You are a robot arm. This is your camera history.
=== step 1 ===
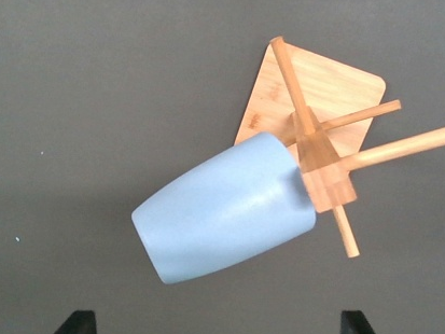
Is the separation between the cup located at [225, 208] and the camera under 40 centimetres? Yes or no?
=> yes
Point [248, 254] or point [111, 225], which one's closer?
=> point [248, 254]
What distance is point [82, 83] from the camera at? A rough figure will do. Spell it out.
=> sixty centimetres
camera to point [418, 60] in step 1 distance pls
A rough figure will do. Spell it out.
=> fifty-two centimetres
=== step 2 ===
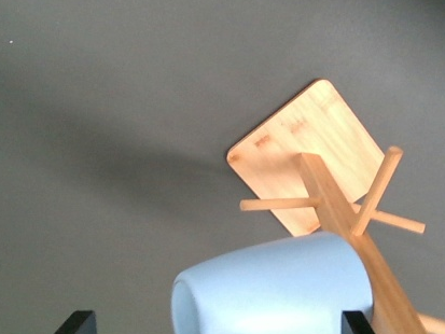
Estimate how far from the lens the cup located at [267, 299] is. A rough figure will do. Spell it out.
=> twenty-two centimetres
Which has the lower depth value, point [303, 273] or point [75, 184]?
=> point [303, 273]
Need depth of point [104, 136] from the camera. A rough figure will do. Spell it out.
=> fifty-four centimetres
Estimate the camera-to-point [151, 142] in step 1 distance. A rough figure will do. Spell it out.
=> sixty centimetres
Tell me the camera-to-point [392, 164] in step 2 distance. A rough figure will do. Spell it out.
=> twenty-eight centimetres
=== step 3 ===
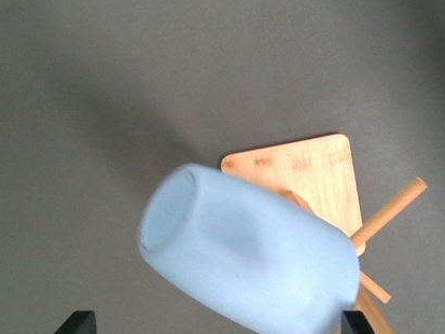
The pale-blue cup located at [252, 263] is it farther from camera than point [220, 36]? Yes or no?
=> no
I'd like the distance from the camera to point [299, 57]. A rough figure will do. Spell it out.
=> fifty-one centimetres
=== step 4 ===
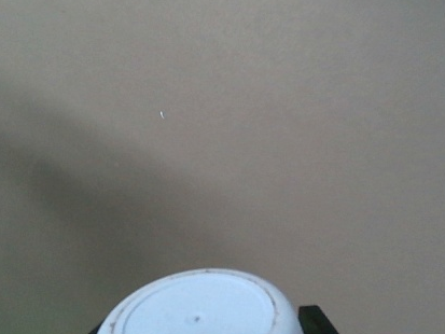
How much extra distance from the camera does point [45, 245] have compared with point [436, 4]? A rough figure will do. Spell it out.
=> fifteen centimetres
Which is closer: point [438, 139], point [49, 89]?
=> point [438, 139]
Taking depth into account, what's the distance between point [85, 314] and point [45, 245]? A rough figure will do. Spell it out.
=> nine centimetres
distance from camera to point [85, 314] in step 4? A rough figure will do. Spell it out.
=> forty-seven centimetres
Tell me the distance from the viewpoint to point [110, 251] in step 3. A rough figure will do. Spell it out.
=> fifty-four centimetres
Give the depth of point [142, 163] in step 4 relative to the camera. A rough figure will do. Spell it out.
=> forty-four centimetres
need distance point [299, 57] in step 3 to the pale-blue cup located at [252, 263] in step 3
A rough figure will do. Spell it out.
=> thirty-seven centimetres
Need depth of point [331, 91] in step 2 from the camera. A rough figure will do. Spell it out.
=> fifty centimetres
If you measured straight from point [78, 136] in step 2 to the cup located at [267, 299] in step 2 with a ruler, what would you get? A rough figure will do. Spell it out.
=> thirty-nine centimetres
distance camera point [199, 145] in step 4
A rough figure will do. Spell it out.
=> forty-two centimetres
